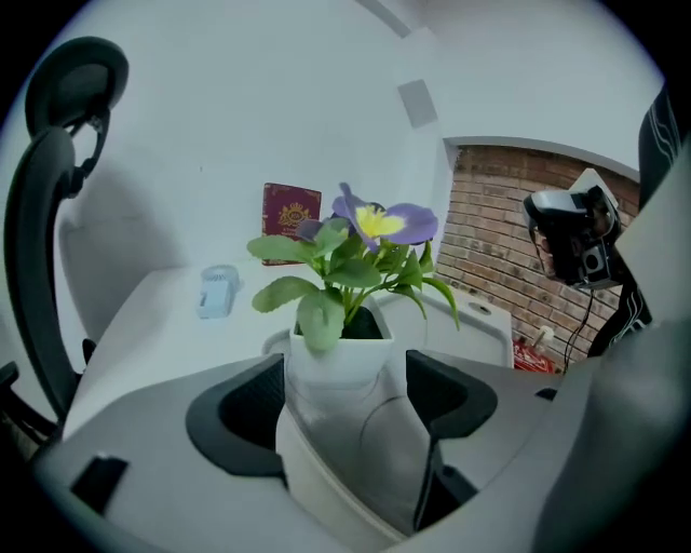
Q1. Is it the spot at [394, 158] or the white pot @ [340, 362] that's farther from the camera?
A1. spot at [394, 158]

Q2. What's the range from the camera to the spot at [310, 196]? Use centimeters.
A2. 42.2

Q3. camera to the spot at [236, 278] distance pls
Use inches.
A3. 10.5

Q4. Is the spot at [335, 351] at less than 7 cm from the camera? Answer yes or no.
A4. No

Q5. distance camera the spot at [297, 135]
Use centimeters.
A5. 37.8

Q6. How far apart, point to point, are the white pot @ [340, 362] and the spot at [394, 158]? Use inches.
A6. 31.9

